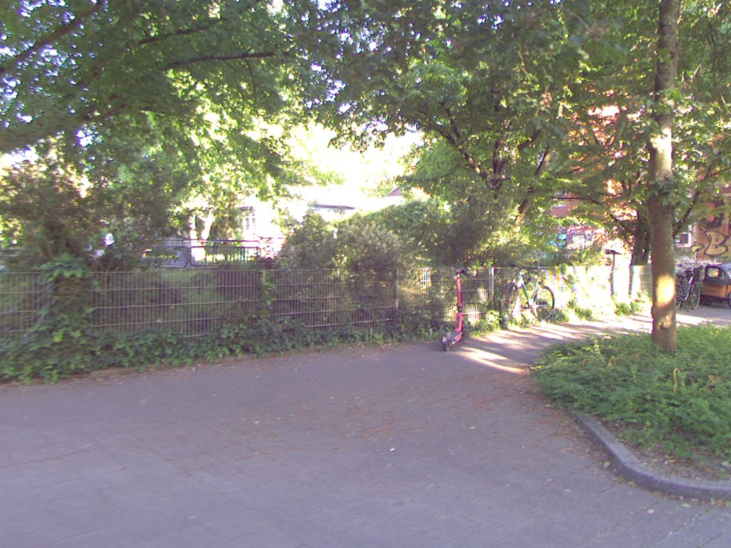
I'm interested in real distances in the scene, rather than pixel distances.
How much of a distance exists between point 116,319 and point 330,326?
3.06m

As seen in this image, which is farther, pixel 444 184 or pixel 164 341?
pixel 444 184

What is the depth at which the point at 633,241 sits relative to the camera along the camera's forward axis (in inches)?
829

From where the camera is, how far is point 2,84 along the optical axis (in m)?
11.2

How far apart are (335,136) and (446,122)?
3.90 metres

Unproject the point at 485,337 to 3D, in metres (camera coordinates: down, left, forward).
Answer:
(1.03, -2.04, 10.54)

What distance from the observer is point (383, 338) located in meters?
9.74

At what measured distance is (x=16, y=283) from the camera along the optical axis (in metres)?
7.84

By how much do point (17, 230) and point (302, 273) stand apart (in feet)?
13.4

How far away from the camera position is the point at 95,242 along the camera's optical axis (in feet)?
25.9

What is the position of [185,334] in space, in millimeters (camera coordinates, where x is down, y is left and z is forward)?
(764, 2368, 8160)

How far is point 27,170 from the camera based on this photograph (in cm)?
732

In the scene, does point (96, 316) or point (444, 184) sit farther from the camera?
point (444, 184)

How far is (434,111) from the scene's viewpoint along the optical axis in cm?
1660

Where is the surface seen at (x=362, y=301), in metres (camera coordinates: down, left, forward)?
(0.41, 0.05, 9.69)

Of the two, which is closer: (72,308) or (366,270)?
(72,308)

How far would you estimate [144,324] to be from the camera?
27.5 feet

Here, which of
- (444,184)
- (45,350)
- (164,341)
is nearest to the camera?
(45,350)

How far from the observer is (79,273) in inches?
267

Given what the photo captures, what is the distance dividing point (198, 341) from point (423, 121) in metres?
10.7

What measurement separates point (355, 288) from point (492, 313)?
3291mm

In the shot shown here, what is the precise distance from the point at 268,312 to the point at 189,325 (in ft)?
3.62

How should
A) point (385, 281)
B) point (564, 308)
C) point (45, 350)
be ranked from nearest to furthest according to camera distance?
point (45, 350) < point (385, 281) < point (564, 308)
